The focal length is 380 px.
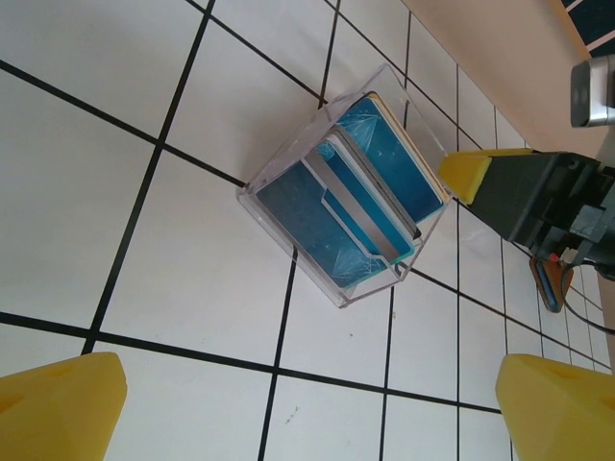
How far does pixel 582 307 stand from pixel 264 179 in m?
0.631

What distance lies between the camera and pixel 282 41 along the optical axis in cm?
27.8

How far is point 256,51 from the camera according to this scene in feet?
0.852

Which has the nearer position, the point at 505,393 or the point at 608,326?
the point at 505,393

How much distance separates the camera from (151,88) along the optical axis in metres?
0.204

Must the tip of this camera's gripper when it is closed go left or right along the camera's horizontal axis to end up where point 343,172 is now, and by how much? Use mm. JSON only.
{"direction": "right", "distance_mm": 20}

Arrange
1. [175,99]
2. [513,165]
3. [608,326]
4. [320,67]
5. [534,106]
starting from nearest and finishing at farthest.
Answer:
[175,99], [513,165], [320,67], [534,106], [608,326]

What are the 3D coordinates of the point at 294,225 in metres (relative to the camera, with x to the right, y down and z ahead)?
(-0.007, -0.005, 0.231)

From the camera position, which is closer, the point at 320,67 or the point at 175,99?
the point at 175,99

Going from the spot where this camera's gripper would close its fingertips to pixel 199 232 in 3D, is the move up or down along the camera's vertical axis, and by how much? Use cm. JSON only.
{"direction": "up", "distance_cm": 3.4}

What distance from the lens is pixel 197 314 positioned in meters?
0.195

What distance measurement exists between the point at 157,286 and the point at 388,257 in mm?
131

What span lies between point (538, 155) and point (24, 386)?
0.266 metres

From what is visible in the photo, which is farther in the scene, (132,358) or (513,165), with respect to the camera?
(513,165)

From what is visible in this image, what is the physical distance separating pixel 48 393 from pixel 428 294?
0.306m

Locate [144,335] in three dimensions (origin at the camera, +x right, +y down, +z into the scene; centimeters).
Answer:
(-7.5, 4.8, 17.7)

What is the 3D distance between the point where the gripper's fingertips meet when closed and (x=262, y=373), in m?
0.130

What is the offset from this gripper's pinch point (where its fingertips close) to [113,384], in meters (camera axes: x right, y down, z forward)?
(-0.047, 0.002, -0.003)

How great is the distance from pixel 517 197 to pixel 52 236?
0.258 meters

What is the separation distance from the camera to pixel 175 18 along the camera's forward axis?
22.3cm

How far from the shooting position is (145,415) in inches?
6.69

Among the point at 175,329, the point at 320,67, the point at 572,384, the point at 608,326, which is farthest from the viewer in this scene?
the point at 608,326

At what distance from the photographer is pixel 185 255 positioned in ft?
0.649

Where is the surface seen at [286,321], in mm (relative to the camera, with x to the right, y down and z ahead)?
(-11, 54, 231)

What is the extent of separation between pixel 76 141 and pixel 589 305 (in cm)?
76.5

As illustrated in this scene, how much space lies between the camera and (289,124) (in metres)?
0.266

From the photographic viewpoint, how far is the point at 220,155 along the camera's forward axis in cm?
22.4
